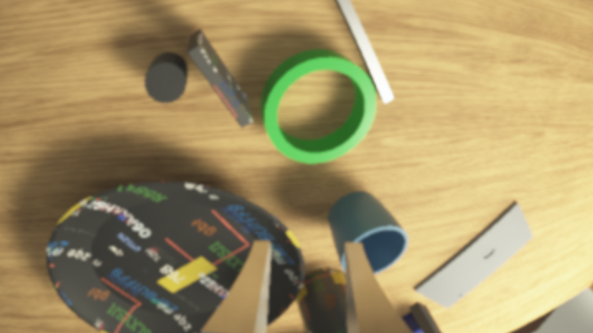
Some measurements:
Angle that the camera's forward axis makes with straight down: 37°
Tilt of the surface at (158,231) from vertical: 90°
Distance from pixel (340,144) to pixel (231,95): 5 in
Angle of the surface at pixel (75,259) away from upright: 58°
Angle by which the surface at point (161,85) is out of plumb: 90°
